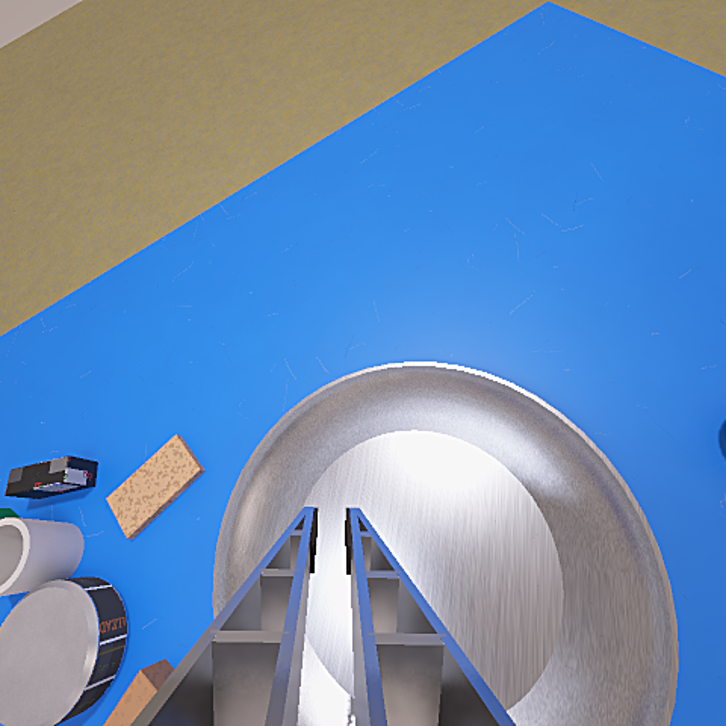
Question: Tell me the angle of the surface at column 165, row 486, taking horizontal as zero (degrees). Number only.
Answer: 1

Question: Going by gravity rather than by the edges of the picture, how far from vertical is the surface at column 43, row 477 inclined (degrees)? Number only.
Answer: 89

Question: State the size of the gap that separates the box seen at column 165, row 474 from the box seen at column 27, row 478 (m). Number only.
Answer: 0.023

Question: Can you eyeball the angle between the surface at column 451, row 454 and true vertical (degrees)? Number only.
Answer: 90

